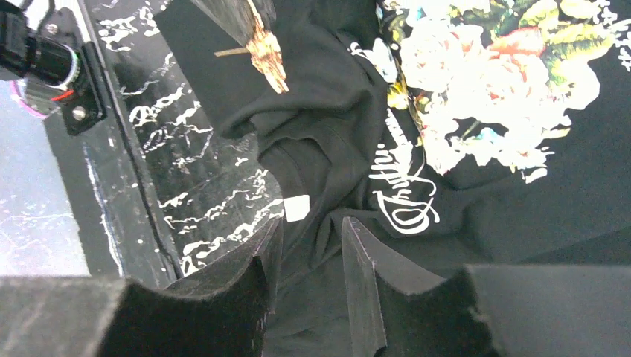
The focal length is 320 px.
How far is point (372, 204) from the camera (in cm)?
32.8
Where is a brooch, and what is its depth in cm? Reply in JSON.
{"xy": [266, 50], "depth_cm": 12.0}
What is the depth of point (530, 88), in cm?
26.8
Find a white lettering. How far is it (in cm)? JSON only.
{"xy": [402, 196], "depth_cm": 32.5}
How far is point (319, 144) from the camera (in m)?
0.34
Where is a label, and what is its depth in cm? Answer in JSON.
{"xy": [296, 209], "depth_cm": 36.0}
